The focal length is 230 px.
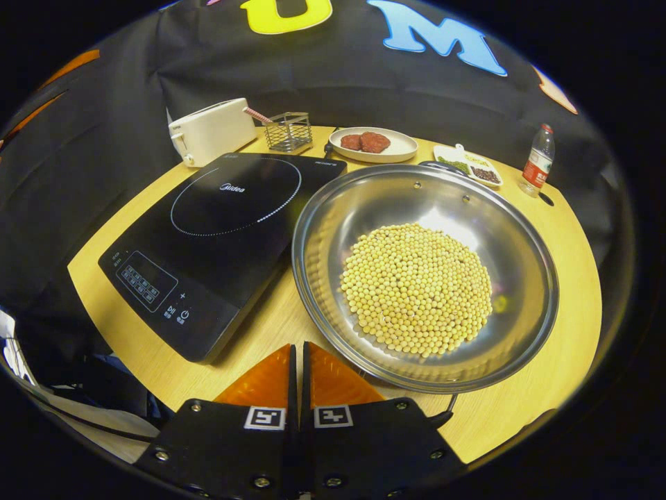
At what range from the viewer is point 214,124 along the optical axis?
0.383 metres

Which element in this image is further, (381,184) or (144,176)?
(144,176)

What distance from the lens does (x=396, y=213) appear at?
27.1 centimetres

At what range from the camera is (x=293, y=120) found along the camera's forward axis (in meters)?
0.393

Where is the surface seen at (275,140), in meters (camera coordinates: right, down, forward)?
(-0.133, -0.312, 0.482)

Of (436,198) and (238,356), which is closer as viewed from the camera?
(238,356)

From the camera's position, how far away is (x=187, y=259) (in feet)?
0.648

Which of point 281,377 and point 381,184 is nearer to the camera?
point 281,377

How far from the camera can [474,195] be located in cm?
23.9

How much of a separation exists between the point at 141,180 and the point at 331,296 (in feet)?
3.915

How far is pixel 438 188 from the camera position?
0.257 m

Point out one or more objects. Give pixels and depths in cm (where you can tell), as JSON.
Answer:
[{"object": "table", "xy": [571, 292]}, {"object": "induction cooktop", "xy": [218, 229], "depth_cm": 22.7}]

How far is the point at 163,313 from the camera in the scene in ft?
0.501

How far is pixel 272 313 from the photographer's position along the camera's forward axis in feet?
0.695

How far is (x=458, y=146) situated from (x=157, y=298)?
2.352 ft

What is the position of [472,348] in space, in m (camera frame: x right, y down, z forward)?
(0.137, 0.101, 0.161)

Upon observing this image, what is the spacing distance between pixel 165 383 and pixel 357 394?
0.679 feet

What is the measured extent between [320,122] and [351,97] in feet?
0.517
